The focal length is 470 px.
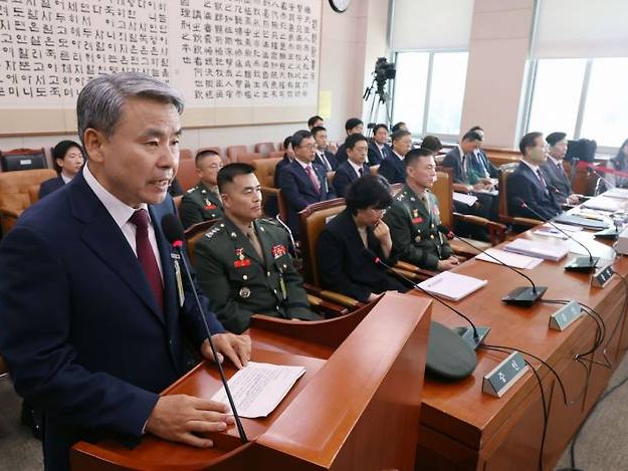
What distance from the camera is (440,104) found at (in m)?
7.86

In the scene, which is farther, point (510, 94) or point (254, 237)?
point (510, 94)

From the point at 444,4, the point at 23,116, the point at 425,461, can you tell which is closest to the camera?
the point at 425,461

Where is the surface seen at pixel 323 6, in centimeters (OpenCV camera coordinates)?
(13, -334, 681)

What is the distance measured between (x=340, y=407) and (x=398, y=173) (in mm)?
4845

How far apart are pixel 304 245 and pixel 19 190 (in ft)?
8.95

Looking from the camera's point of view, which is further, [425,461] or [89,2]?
[89,2]

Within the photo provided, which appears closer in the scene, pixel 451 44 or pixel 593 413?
pixel 593 413

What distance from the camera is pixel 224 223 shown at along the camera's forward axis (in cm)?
201

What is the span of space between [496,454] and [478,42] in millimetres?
6959

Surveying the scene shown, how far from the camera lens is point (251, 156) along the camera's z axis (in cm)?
570

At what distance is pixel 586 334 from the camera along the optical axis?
173 cm

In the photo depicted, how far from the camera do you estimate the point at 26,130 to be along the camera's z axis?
3.96 metres

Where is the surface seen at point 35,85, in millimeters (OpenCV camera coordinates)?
(-2353, -1266, 3916)

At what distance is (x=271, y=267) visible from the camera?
2.05 metres

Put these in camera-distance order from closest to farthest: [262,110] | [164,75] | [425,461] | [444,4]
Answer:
[425,461]
[164,75]
[262,110]
[444,4]

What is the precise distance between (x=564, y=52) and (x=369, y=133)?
3061mm

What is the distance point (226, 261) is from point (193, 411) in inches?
47.9

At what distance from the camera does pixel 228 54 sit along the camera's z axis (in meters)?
5.55

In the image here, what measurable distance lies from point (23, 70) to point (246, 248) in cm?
314

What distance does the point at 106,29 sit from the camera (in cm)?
430

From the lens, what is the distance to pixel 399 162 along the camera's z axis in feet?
17.5

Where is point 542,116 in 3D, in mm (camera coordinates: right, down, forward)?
(3332, -1733, 6876)
